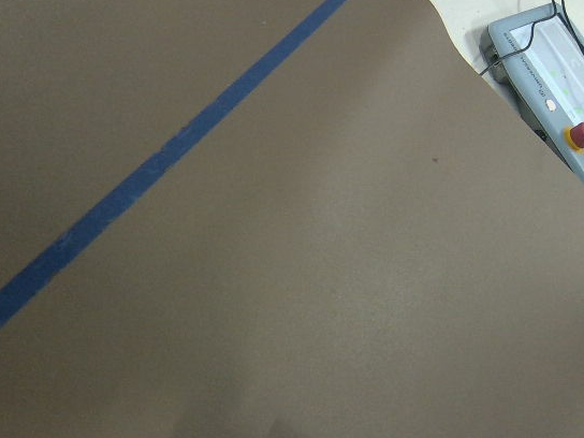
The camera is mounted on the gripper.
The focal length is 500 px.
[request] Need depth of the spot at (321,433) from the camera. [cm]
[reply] 21.9
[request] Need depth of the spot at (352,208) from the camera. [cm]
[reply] 28.1
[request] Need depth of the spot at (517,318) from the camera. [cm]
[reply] 31.6
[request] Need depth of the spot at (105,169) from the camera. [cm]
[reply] 21.6
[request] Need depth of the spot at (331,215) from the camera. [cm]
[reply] 27.0
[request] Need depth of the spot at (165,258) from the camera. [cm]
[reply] 21.4
